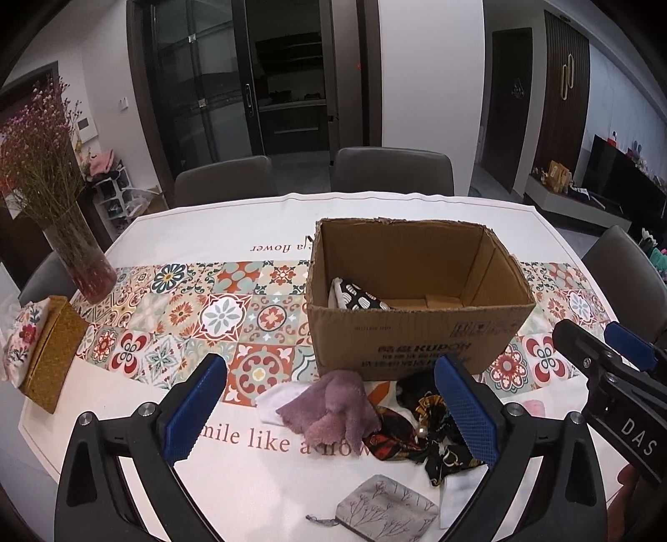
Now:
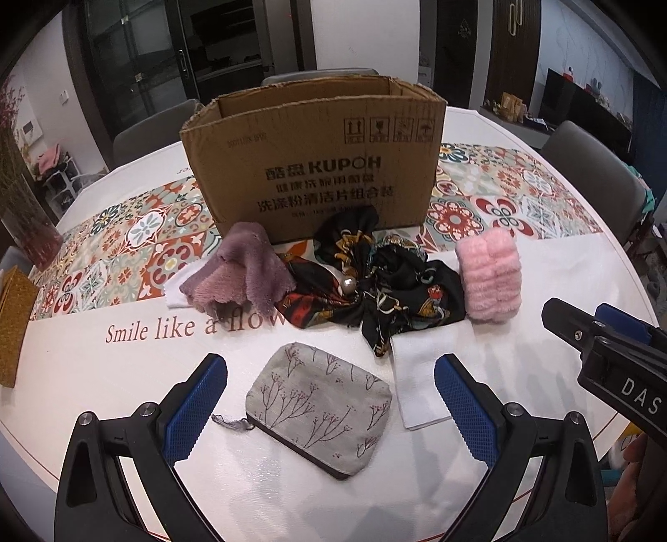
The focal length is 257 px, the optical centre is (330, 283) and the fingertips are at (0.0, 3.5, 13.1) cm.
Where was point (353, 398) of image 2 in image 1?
[414, 514]
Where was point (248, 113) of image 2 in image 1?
[381, 311]
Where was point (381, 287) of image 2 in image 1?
[445, 438]
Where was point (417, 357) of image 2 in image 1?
[458, 488]
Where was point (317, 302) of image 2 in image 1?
[398, 446]
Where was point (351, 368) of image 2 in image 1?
[418, 497]
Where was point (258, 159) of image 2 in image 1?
[376, 340]
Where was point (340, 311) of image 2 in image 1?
[414, 453]
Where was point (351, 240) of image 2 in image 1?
[431, 401]
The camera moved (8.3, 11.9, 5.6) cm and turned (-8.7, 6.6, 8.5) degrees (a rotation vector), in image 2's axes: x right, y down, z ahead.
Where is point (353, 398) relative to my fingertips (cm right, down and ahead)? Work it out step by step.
Match in image 1: (414, 514)
Lens distortion: too large to triangulate
Estimated depth ≈ 16.6 cm
Right of the camera ≈ 1.6 cm
Down from the camera ≈ 8.0 cm
From the fingertips = (right, down, depth) − fingertips = (1.6, 8.0, 16.6) − (0.0, 3.5, 13.1) = (1.6, 4.5, 3.5) cm
Between the fingers? no
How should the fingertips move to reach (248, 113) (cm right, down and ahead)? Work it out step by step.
Match in image 1: (381, 311)
Lens distortion: too large to triangulate
Estimated depth ≈ 16.1 cm
Right of the camera ≈ -6.4 cm
Down from the camera ≈ -13.3 cm
From the fingertips = (right, down, depth) − fingertips = (-6.4, -13.3, 16.1) − (0.0, 3.5, 13.1) = (-6.4, -16.8, 3.0) cm
Between the fingers? no
